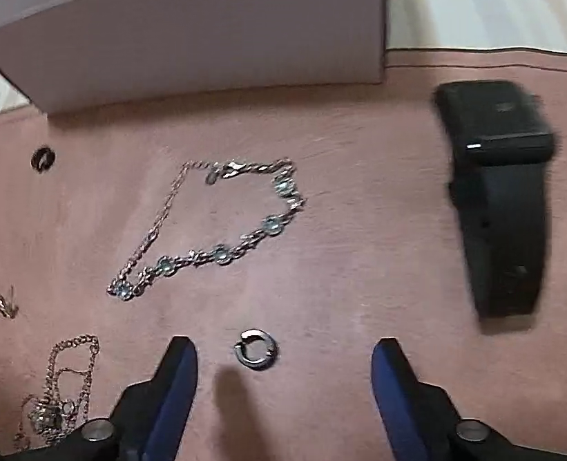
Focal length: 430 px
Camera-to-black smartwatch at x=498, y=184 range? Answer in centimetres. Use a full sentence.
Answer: The camera is separated from the black smartwatch at x=498, y=184 by 10.1 centimeters.
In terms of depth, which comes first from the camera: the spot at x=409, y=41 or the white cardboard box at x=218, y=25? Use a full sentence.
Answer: Comparing how far the spot at x=409, y=41 and the white cardboard box at x=218, y=25 are from the camera, the nearer is the white cardboard box at x=218, y=25.
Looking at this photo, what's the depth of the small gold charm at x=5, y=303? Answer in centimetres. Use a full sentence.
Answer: Looking through the camera, the small gold charm at x=5, y=303 is about 16.4 centimeters away.
